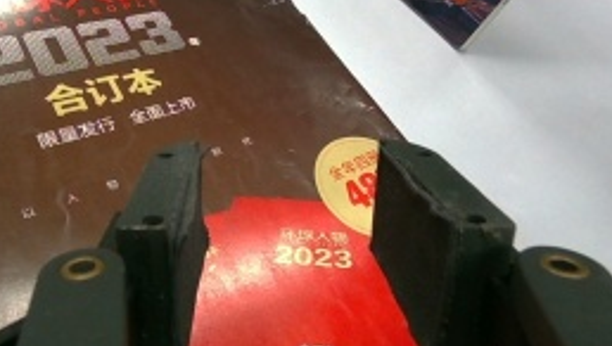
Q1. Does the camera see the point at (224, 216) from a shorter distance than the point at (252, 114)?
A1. Yes.

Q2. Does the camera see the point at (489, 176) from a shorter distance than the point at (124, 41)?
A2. No.

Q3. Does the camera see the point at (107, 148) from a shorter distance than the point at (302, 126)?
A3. Yes.

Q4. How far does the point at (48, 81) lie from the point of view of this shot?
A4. 17.0 centimeters.

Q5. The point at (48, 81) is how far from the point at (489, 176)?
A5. 17.8 centimeters.

